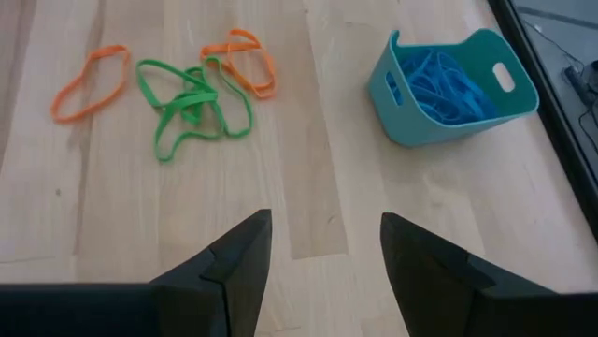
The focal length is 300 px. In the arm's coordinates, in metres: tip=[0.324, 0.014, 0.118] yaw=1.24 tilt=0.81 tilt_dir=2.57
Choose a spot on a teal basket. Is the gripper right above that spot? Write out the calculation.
Teal basket: pixel (412, 129)
Where the gripper would land: (272, 263)
Gap right in the image ≈ 0.113 m
Gap up in the image ≈ 0.112 m
Image right, in the arm's axes = (cos(yaw), sin(yaw)) = (cos(1.24), sin(1.24)) = (0.325, 0.946)
Image up, in the arm's axes = (-sin(yaw), cos(yaw)) = (-0.946, 0.325)
Move = gap right · image right + gap up · image up = 0.113 · (0.325, 0.946) + 0.112 · (-0.946, 0.325) = (-0.069, 0.143) m
Target = tip + move = (0.324, 0.014) + (-0.069, 0.143) = (0.255, 0.157) m
Length of the move = √((-0.069)² + 0.143²) = 0.159 m
Lined up (within 0.02 m)? 0.159 ≥ 0.02, so no
